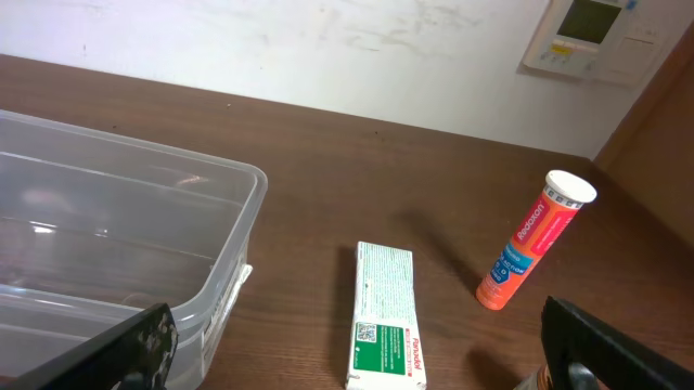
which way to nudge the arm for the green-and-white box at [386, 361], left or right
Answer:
right
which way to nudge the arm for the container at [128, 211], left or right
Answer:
left
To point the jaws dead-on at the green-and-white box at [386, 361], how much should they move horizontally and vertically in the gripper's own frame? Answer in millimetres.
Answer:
27 mm right, 123 mm down
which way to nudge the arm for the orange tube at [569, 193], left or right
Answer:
right
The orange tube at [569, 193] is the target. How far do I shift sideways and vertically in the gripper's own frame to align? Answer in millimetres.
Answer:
156 mm right, 29 mm down
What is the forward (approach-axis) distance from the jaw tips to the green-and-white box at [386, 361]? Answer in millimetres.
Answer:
91 mm
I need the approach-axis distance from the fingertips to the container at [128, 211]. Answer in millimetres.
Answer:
170 mm
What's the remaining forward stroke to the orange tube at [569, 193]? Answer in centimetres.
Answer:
15.0 cm
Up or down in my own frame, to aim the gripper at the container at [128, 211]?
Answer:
down
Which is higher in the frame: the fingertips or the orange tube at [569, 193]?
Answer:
the orange tube at [569, 193]
